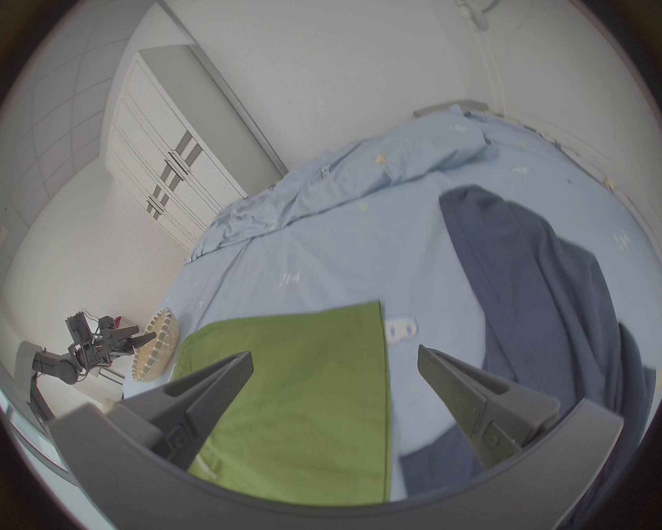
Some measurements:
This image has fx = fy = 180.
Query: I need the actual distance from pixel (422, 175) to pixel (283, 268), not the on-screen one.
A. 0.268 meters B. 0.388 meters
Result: B
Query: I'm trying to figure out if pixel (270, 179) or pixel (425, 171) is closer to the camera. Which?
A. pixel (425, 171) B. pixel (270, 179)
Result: A
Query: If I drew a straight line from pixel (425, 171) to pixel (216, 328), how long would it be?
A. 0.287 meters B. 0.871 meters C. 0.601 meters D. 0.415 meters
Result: C
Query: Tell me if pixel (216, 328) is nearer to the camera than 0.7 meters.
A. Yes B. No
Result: A
